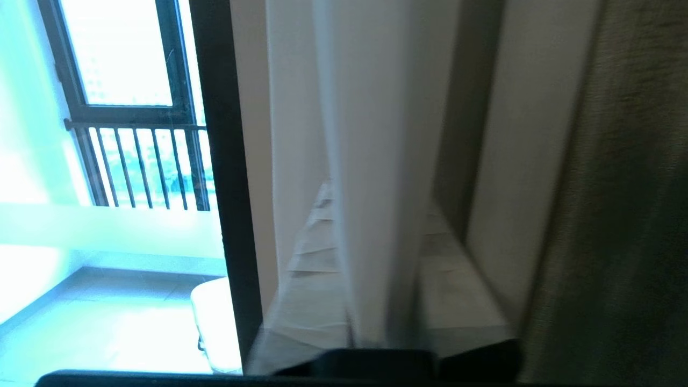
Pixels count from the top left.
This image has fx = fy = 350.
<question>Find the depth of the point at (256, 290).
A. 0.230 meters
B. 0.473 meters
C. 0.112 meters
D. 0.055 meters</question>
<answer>B.</answer>
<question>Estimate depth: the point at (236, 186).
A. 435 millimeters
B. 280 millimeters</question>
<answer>A.</answer>
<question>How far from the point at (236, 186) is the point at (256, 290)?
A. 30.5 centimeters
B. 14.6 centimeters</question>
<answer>B.</answer>
